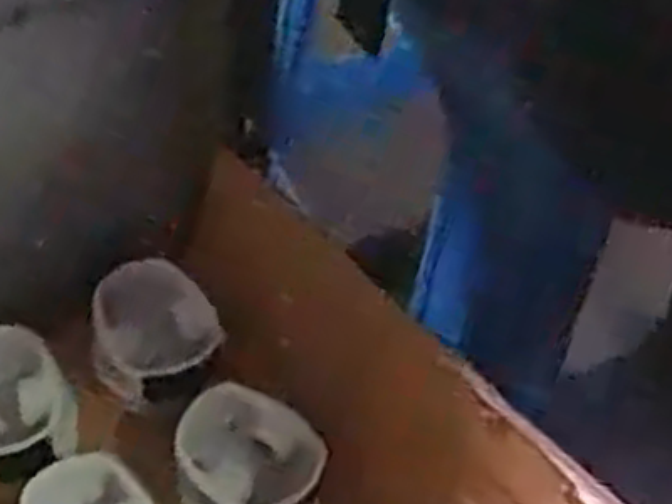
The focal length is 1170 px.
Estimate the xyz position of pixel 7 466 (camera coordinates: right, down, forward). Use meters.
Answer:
(-0.167, 0.109, 0.601)

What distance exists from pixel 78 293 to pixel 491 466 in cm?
24.6

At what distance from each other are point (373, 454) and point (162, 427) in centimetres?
12.3

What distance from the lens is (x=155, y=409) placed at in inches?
25.18

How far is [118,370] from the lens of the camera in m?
0.646

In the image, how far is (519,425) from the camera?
1.867 feet

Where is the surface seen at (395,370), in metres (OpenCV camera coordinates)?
(0.034, 0.068, 0.679)

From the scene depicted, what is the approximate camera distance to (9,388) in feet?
2.085

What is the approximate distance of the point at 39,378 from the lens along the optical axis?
0.615 metres

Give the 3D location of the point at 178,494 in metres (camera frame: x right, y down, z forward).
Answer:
(-0.082, 0.127, 0.617)

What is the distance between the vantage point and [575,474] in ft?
1.816

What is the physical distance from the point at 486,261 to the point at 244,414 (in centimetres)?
15.2

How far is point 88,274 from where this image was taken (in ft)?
2.160

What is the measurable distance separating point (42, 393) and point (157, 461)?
0.071 metres

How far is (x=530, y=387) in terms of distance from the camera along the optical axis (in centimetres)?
58.0

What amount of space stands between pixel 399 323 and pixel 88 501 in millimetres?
199

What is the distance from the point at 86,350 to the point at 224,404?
96 mm

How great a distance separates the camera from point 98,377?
2.134ft
